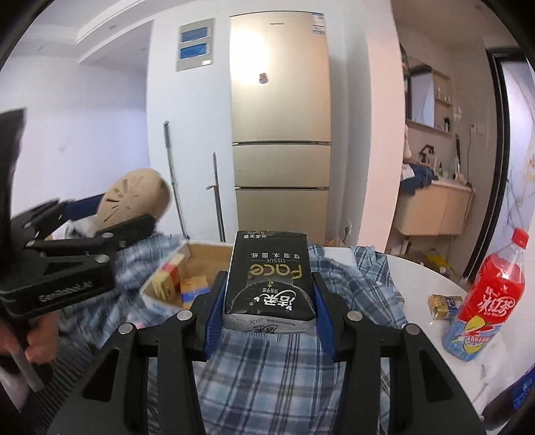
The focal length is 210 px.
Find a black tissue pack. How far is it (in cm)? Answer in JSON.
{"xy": [270, 292], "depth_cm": 10.0}
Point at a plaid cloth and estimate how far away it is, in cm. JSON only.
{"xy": [260, 384], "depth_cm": 20.2}
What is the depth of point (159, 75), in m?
1.27
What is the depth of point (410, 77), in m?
1.15
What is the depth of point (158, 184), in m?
0.15
